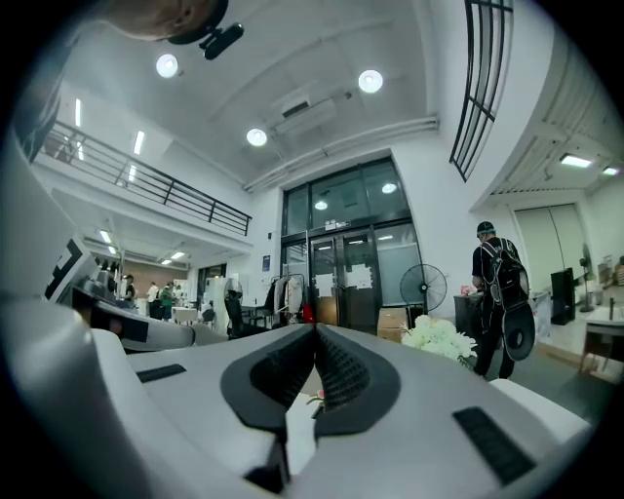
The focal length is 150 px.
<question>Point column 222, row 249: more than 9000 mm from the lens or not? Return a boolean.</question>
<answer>False</answer>
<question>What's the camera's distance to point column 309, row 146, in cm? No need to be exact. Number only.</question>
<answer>435</answer>
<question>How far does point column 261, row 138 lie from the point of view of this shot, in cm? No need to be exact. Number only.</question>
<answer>348</answer>
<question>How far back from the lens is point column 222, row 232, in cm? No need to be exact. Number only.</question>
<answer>386</answer>
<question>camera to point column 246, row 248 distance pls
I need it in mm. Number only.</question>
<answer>4673</answer>
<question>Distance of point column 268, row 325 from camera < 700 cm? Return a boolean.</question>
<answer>True</answer>
